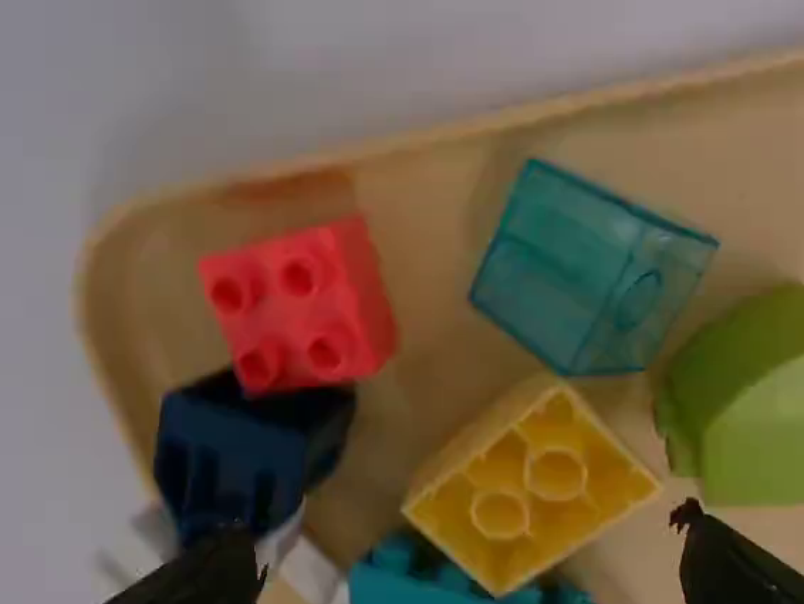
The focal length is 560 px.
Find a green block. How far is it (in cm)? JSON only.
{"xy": [781, 400], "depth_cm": 10.0}
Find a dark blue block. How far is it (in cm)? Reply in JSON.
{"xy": [235, 455], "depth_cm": 12.0}
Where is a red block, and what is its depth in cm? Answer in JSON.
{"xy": [301, 303], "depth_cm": 11.9}
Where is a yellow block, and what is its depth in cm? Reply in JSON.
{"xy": [533, 483], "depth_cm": 11.8}
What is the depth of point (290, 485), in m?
0.12
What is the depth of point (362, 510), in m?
0.16
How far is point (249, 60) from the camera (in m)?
0.13
